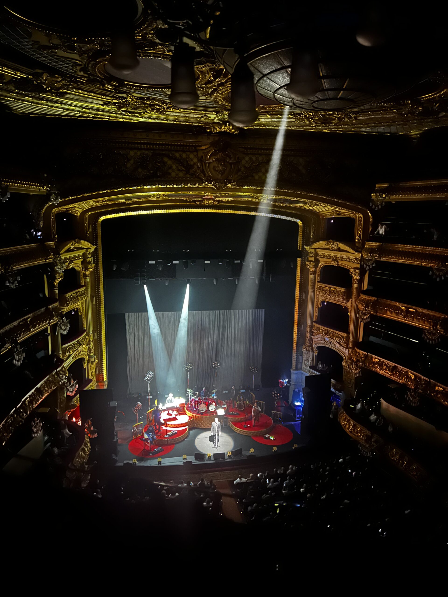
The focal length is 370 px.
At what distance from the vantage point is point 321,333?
12766mm

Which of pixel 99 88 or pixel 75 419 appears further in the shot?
pixel 75 419

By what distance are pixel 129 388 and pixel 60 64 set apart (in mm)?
12015

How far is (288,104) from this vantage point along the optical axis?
10.2 feet

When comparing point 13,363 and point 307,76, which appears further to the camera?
point 13,363

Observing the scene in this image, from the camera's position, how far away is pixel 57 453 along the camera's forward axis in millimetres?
7855

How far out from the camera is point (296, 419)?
1273 cm

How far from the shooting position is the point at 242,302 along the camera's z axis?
14461 millimetres

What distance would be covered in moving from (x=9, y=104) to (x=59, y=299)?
4526mm

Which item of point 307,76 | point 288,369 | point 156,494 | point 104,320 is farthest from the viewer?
point 288,369

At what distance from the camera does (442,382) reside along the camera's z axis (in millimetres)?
8078

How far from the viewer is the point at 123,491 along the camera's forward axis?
7539 millimetres

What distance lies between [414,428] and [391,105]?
7858mm

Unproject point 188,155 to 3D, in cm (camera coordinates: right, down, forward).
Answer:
(-81, -329, 855)

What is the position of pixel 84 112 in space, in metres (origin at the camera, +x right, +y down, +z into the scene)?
(-2.56, -3.41, 6.78)

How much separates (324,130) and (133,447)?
986 cm

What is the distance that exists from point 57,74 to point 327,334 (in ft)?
34.0

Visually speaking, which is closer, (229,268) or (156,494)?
(156,494)

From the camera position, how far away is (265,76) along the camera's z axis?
2674 millimetres

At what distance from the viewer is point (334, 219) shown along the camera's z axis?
41.3 ft

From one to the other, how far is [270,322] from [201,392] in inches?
155

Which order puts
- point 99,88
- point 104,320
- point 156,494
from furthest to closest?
1. point 104,320
2. point 156,494
3. point 99,88

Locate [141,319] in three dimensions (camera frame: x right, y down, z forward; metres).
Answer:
(-3.23, 0.83, 14.59)
